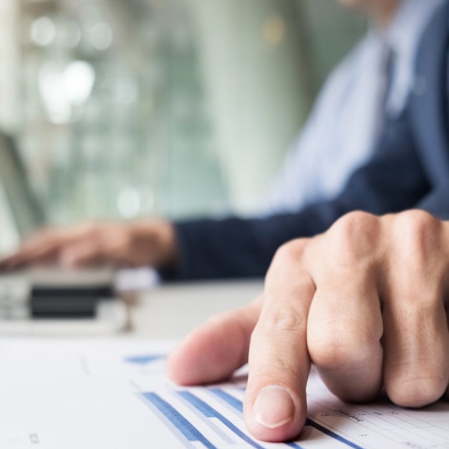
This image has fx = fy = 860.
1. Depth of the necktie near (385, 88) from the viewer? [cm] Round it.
Roughly 101 centimeters
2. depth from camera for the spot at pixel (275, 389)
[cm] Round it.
Roughly 41 centimeters
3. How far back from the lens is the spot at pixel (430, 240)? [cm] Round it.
Roughly 45 centimeters
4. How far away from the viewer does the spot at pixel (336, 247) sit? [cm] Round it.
Roughly 45 centimeters
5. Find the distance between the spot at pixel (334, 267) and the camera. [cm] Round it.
Roughly 45 centimeters
